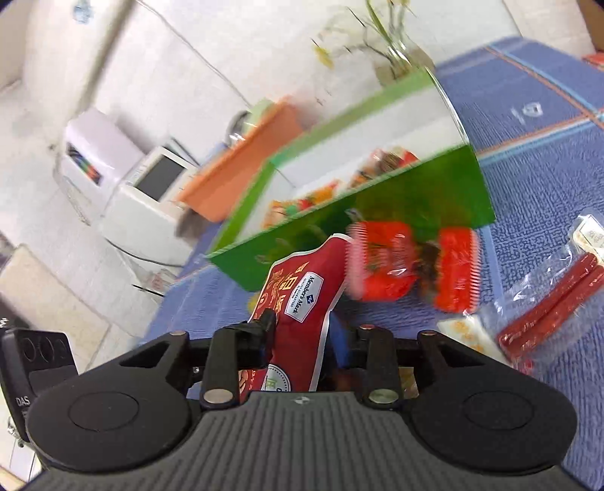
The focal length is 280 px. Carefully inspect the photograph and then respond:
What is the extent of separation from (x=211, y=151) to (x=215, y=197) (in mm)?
326

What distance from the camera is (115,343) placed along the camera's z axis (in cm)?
89.9

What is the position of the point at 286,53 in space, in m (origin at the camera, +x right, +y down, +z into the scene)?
(-0.039, -0.438, 0.537)

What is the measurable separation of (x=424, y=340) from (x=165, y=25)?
0.843 meters

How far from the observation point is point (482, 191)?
6.07 inches

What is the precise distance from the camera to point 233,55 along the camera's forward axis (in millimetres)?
561

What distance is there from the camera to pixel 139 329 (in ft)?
3.291

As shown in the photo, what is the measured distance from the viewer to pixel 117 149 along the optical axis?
70.2cm

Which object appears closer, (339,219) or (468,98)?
(339,219)

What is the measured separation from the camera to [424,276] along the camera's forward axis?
17.4cm

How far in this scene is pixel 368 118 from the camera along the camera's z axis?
0.339 m

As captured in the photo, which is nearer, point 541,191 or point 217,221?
point 541,191

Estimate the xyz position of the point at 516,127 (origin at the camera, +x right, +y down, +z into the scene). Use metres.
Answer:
(0.215, -0.119, 0.204)

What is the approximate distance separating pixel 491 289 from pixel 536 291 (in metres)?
0.031

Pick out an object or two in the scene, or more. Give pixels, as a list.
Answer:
- sausage-stick pack [547,302]
- red crinkle-edged packet [396,261]

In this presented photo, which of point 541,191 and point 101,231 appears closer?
point 541,191

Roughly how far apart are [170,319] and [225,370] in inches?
18.99

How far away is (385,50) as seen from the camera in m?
0.390
